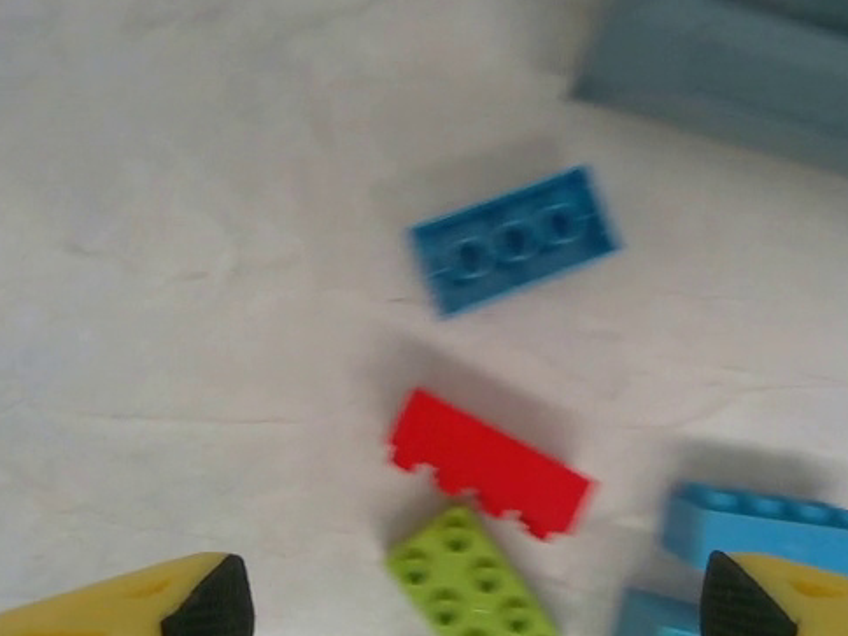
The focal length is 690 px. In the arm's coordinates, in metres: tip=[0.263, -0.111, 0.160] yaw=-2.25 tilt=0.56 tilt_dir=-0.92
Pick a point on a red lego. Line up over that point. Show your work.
Red lego: pixel (489, 465)
Spot straight below the gripper: (412, 470)
Gap right in the picture: about 0.022 m
Gap up in the picture: about 0.005 m
Picture right, in the arm's axes = (cos(yaw), sin(yaw)) = (cos(-2.25), sin(-2.25)) = (-0.628, -0.778)
Picture up, in the arm's axes = (-sin(yaw), cos(yaw)) = (0.778, -0.628)
Move = gap right * picture right + gap up * picture up = 0.022 * (-0.628, -0.778) + 0.005 * (0.778, -0.628) = (-0.010, -0.020) m
Goal = tip + move = (0.263, -0.111) + (-0.010, -0.020) = (0.253, -0.131) m
Length of the move = sqrt((-0.010)^2 + (-0.020)^2) = 0.022 m
Lined up before the move (within 0.02 m)? 0.022 >= 0.02, so no
